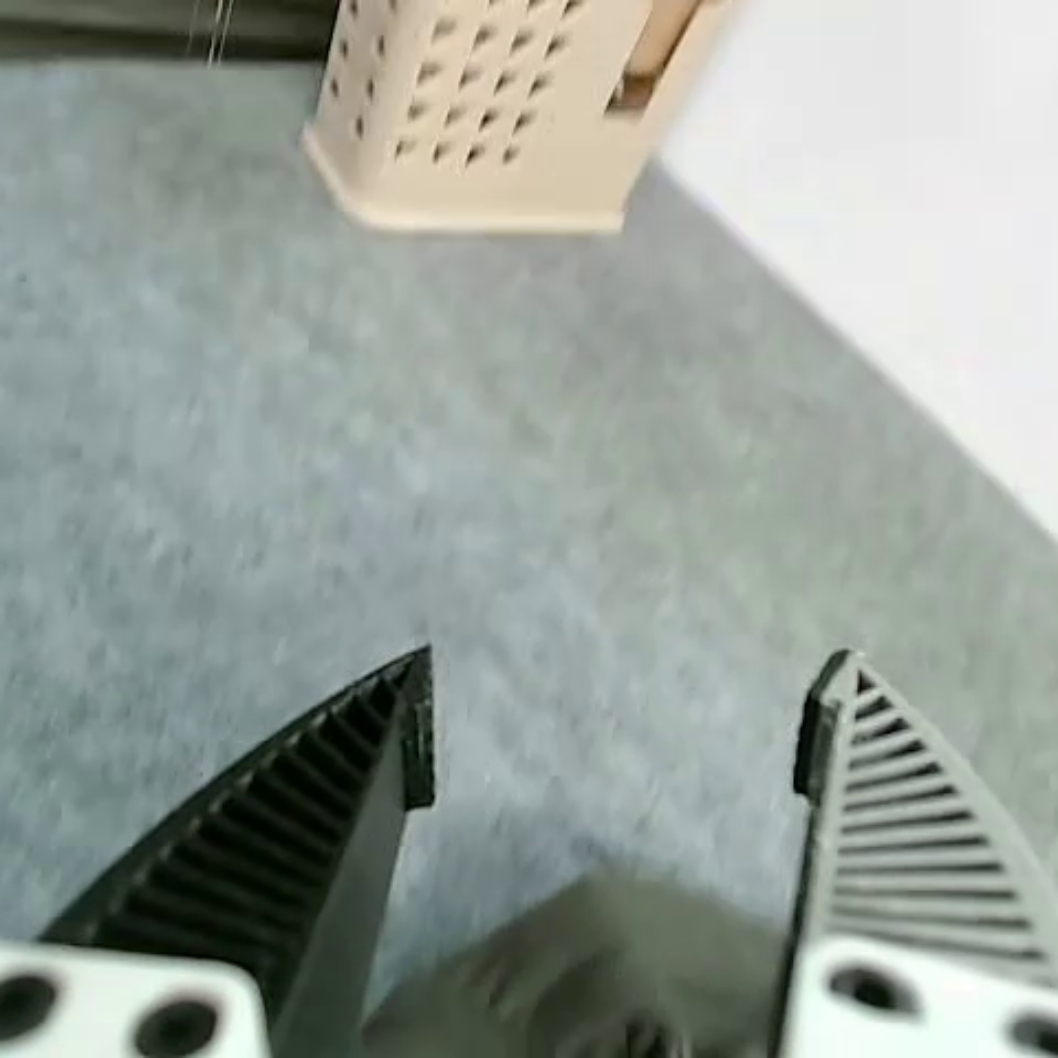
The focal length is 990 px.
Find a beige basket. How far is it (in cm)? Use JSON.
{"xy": [479, 111], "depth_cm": 37.5}
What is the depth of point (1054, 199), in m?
0.400
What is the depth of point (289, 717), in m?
0.244
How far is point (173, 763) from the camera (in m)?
0.226
